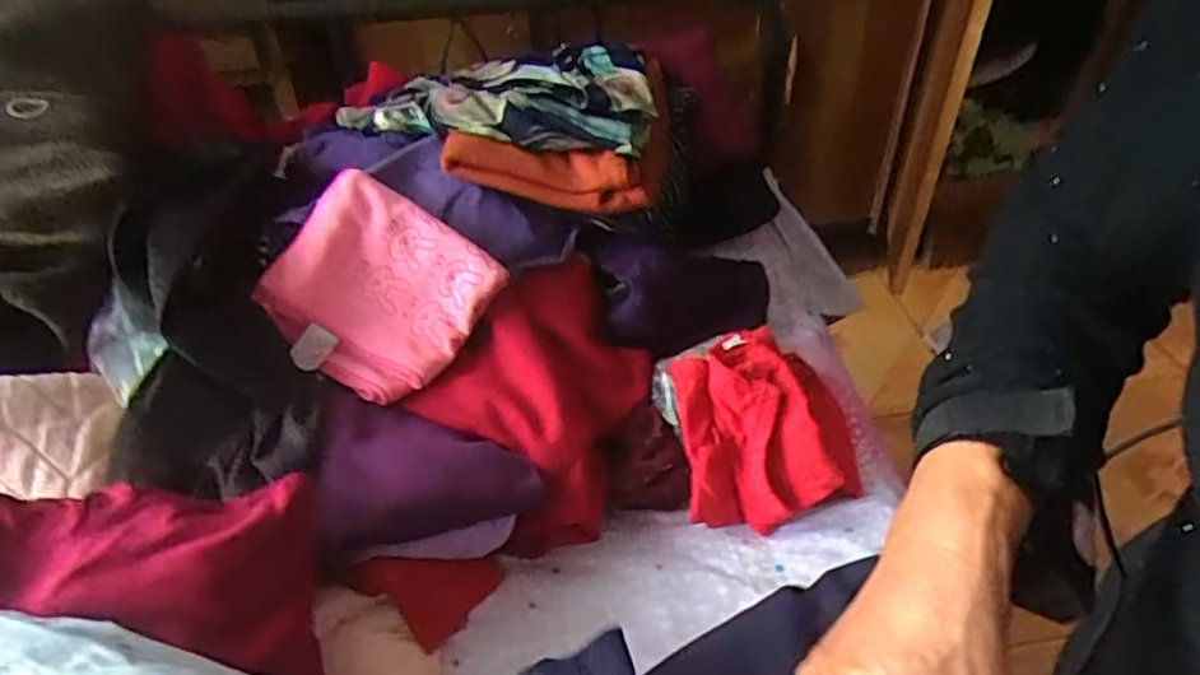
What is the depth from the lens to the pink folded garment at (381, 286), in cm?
71.4
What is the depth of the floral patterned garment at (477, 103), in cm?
87.3
